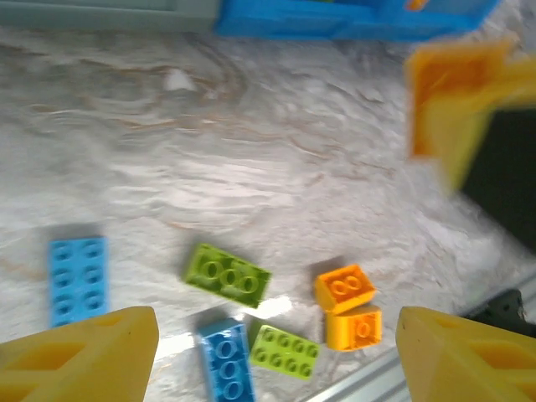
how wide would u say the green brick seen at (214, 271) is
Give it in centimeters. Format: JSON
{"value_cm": 3}
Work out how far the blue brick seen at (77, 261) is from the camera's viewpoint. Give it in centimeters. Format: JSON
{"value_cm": 20}
